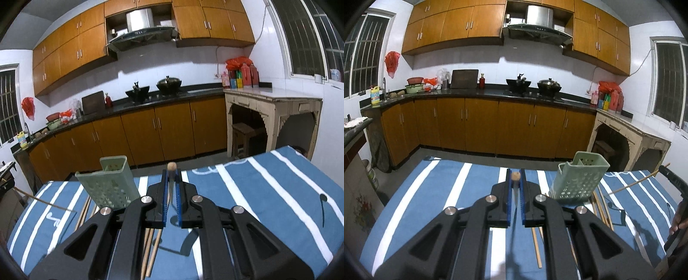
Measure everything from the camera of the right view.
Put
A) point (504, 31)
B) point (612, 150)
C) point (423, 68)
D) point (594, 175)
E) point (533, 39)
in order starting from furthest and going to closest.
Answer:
point (423, 68) → point (533, 39) → point (504, 31) → point (612, 150) → point (594, 175)

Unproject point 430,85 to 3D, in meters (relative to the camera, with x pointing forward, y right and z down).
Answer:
(1.589, -1.304, -0.835)

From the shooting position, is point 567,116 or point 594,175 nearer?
point 594,175

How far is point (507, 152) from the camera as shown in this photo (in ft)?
5.30

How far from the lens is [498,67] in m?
1.68

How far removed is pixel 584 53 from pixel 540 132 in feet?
4.00

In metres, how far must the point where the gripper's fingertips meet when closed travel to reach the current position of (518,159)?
1.55

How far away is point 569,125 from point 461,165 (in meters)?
1.35

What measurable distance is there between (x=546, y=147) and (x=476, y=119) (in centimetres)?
89.7

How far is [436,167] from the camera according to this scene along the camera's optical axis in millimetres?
400

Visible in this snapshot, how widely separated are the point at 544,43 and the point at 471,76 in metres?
1.17

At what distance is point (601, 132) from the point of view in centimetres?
145.6

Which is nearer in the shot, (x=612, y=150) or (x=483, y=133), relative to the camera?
(x=612, y=150)

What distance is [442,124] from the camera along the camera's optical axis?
143.0 centimetres

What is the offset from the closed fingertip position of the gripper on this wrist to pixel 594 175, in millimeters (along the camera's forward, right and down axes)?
(156, 201, 55)

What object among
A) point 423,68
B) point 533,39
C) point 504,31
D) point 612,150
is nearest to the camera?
point 612,150

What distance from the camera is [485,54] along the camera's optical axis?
1589mm

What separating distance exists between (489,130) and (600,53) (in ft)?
6.03

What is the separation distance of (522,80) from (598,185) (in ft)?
4.34

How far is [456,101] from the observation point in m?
1.32

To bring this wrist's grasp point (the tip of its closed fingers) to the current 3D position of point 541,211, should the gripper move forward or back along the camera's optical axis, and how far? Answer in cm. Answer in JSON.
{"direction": "back", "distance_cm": 6.2}

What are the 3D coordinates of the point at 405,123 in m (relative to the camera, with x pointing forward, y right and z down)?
(1.174, -1.330, -0.201)

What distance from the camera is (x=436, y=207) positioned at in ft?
0.86

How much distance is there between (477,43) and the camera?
4.740 feet

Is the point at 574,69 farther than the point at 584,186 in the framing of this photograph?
Yes

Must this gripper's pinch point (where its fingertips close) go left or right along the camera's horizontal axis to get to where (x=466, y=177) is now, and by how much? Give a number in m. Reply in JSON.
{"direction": "left", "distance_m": 0.155}

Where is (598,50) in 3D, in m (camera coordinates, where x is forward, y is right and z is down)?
(1.215, 1.118, -1.219)
